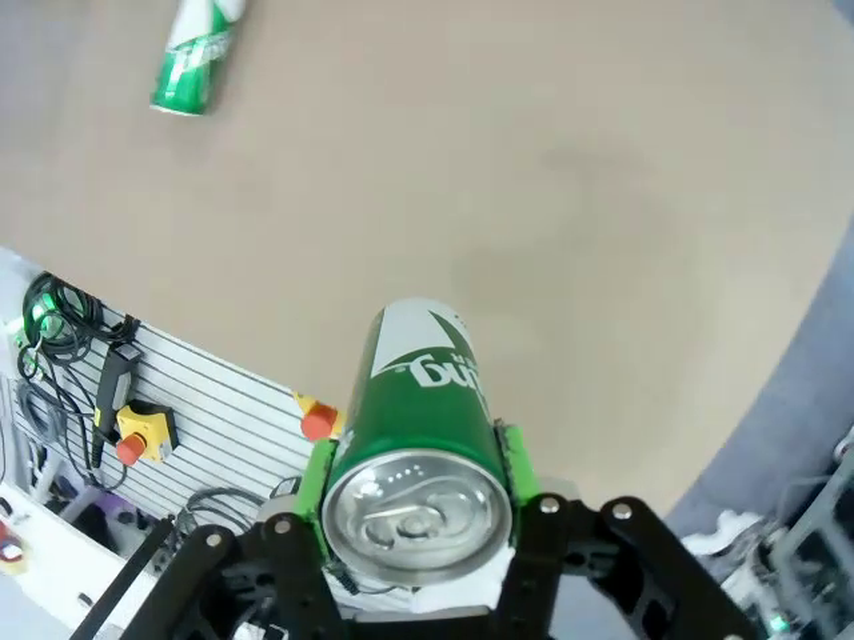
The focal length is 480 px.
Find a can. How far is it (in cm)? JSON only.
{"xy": [416, 512], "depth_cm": 12.3}
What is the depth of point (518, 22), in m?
0.320
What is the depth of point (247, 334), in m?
0.446
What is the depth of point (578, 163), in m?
0.359
